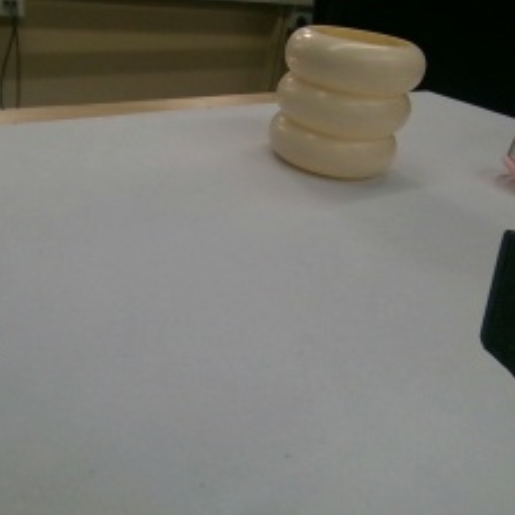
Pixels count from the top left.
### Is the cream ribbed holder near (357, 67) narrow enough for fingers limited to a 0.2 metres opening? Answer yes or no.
yes

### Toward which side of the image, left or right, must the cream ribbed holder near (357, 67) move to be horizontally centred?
left

